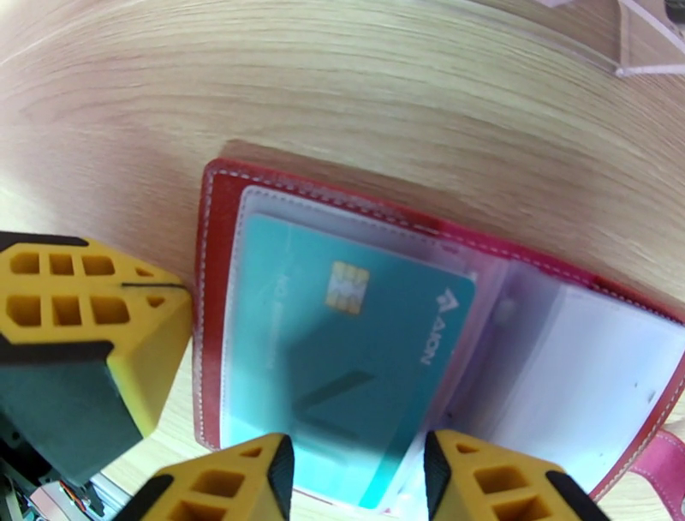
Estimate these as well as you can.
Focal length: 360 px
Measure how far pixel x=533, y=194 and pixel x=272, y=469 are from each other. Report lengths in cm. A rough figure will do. 9 centimeters
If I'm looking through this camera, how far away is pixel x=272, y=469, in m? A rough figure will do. 0.07 meters
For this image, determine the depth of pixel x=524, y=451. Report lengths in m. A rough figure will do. 0.09 meters
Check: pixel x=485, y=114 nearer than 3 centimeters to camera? no
